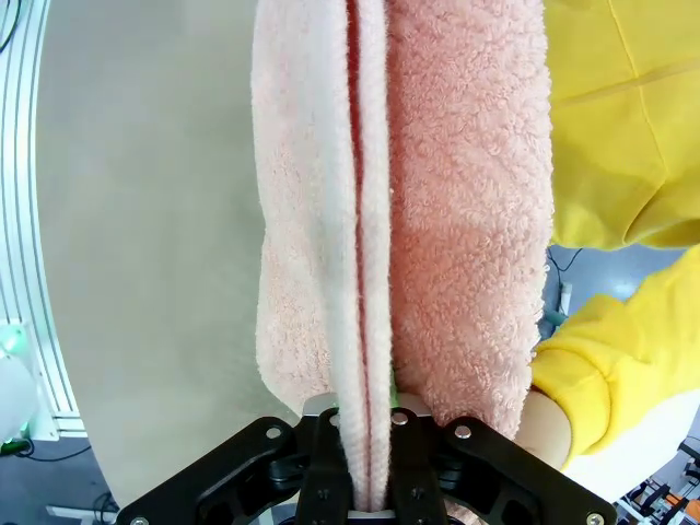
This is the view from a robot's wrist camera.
**Question:** How far does the camera sit from pixel (80, 354)? Say it as you would aloud.
**Answer:** four hundred thirty-five millimetres

**Question:** Find the depth of pixel (79, 15). Say it as you would aloud.
**Answer:** three hundred thirty-eight millimetres

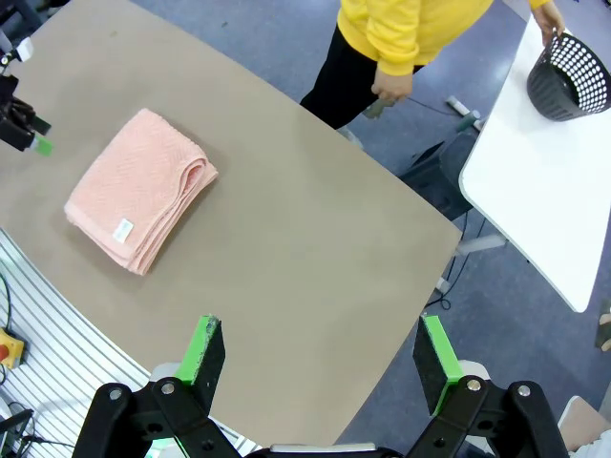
**Question:** How far does the camera sit from pixel (574, 193)? Say it as you would aloud.
**Answer:** eight hundred thirty-two millimetres

**Question:** Find the depth of pixel (284, 175). Say it as you would aloud.
**Answer:** six hundred sixty-one millimetres

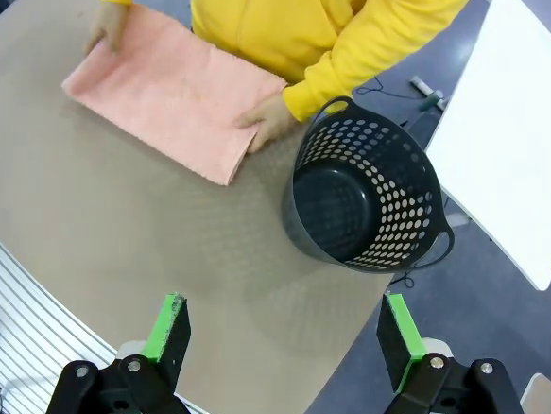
**Question:** How far does the camera sit from pixel (418, 41)? Say it as you would aloud.
**Answer:** four hundred sixty-four millimetres

**Question:** Find the depth of pixel (76, 336). Say it as you would aloud.
**Answer:** six hundred fifty millimetres

